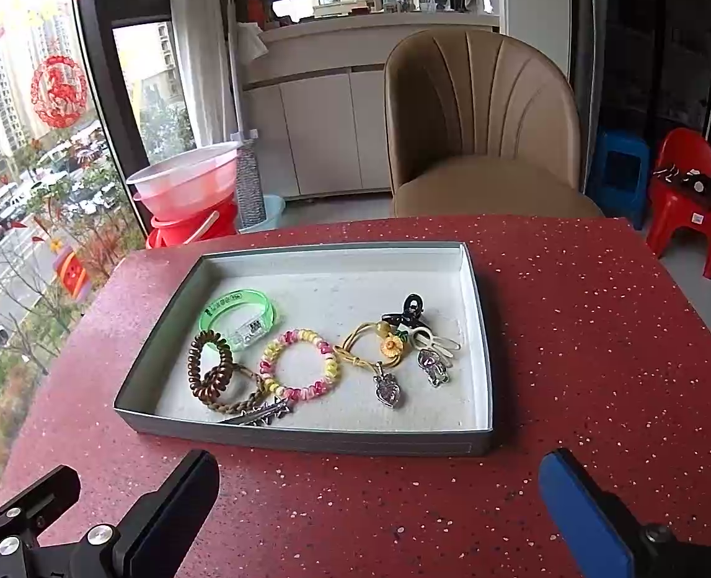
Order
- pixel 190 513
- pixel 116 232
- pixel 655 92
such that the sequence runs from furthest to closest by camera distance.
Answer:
pixel 655 92, pixel 116 232, pixel 190 513

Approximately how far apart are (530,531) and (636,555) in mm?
173

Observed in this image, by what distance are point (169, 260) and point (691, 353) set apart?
0.65 metres

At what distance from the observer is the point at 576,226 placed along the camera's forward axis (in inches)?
17.77

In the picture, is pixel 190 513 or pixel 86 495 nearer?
pixel 190 513

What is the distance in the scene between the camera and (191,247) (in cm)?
51.8

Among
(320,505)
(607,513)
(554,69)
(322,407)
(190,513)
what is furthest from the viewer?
(554,69)

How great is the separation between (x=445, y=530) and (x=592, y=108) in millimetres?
1604

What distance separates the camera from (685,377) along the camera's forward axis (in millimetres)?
246

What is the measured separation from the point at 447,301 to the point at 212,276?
0.27 m

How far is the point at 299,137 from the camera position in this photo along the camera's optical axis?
157.9 centimetres

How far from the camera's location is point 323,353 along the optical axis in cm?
31.5

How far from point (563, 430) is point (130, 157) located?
1.43 meters

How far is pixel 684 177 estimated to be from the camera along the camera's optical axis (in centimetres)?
118.1

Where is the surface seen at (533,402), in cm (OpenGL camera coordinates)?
(13.5, -8.3, -25.7)

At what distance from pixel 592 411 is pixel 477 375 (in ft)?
0.32

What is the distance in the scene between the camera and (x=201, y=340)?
0.982ft

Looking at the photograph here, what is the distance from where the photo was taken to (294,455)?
25.0cm

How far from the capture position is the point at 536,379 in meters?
0.27

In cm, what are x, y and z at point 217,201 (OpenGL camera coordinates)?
(-42.7, 28.1, -111.2)

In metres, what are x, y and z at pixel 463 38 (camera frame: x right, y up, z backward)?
(0.288, 0.734, -0.891)

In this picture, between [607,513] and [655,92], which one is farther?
[655,92]
